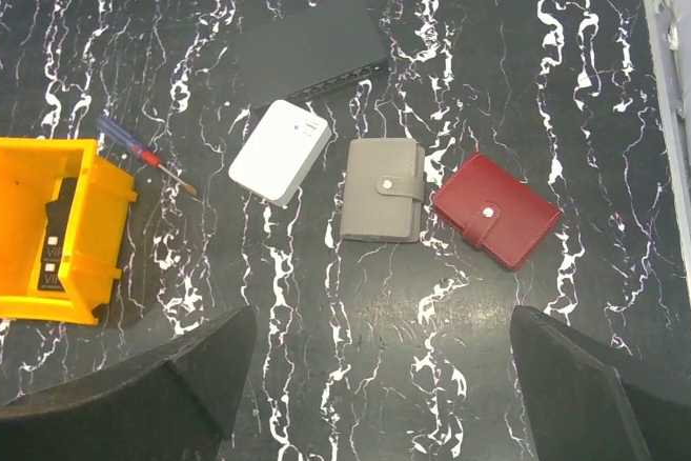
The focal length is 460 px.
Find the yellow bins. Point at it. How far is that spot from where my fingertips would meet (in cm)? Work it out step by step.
Where the fingertips would meet: at (382, 315), depth ≈ 14.9 cm
Yellow bins: at (4, 306), depth ≈ 45.7 cm
Forward = object depth - fingertip depth = 45.7 - 14.9 = 30.8 cm
Right of the fingertips ≈ -38.7 cm
Down from the fingertips ≈ 3.1 cm
Distance = √(forward² + right² + down²) = √(30.8² + (-38.7)² + 3.1²) = 49.6 cm
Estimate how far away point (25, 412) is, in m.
0.07
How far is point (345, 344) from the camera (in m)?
0.45
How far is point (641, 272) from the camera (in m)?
0.43
